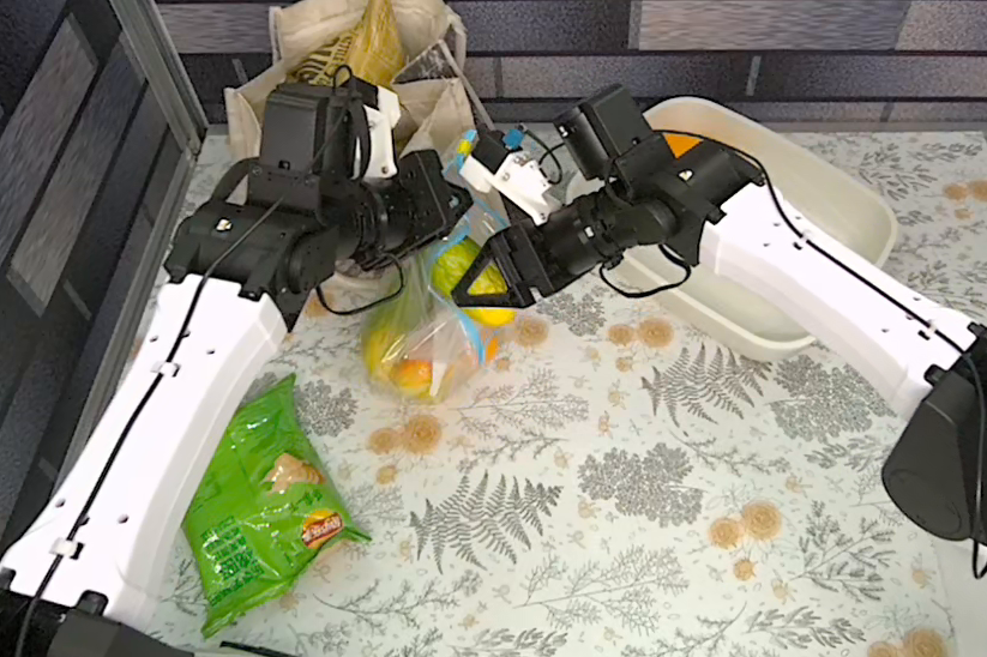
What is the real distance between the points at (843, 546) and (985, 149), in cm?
62.8
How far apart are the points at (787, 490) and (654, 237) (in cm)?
42.2
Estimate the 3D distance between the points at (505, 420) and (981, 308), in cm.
58.6
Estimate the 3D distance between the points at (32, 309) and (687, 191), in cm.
72.1
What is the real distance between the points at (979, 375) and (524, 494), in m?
0.496
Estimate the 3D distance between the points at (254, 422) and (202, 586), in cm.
16.2
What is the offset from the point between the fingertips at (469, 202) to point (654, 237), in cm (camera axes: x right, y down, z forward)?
14.9, 2.7, -13.8
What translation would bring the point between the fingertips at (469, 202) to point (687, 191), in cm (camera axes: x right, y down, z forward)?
17.1, -0.7, -15.3
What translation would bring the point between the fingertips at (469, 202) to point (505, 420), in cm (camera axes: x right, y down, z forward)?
1.9, 23.8, 18.6
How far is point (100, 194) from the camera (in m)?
1.044
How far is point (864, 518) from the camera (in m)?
0.889
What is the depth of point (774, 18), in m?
1.139
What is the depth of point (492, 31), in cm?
115.8
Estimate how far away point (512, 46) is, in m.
1.180
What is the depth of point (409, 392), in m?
0.846
